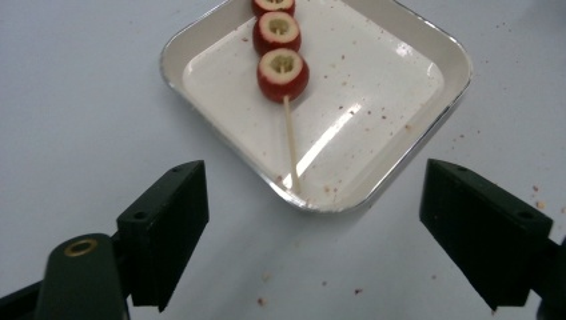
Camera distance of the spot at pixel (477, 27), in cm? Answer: 21.4 centimeters.
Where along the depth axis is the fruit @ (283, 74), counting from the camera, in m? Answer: 0.169 meters.
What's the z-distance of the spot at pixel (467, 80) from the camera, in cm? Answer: 17.0 centimeters.
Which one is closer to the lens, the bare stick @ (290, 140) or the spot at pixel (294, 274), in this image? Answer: The spot at pixel (294, 274).
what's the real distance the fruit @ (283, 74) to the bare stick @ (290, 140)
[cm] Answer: 3.9 centimeters.
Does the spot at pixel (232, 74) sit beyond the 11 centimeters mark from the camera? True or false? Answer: True.
